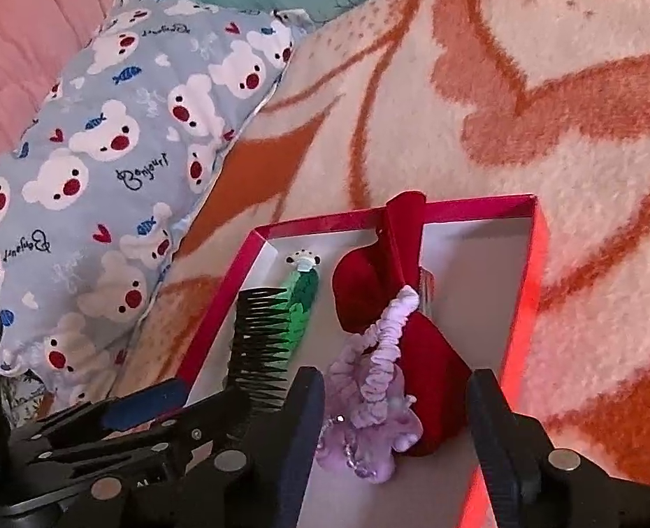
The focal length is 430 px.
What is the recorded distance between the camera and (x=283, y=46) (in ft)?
1.631

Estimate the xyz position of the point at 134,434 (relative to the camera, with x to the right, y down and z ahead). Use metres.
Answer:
(-0.080, 0.069, 0.155)

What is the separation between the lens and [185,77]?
0.431 metres

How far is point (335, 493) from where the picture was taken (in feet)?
0.603

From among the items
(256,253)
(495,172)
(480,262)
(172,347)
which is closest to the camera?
(480,262)

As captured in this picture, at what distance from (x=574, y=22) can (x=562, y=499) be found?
0.313 m

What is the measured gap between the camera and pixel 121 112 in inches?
15.69

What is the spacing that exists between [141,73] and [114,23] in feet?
0.443

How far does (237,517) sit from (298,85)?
1.514ft

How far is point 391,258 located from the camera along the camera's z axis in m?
0.208

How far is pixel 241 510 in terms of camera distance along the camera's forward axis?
0.071 metres

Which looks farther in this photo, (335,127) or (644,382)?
(335,127)

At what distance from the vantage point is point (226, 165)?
49.2cm

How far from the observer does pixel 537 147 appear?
0.730 ft

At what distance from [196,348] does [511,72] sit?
29.2 centimetres

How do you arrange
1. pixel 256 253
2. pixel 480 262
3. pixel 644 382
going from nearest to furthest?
pixel 644 382
pixel 480 262
pixel 256 253

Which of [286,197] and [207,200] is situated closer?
[286,197]

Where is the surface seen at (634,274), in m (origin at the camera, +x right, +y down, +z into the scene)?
(0.134, 0.005, 0.153)

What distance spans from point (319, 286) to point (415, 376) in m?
0.117

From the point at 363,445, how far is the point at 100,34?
55.5 cm

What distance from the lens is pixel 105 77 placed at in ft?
1.331

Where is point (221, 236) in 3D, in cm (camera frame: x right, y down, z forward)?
(-10.0, -2.6, 40.9)
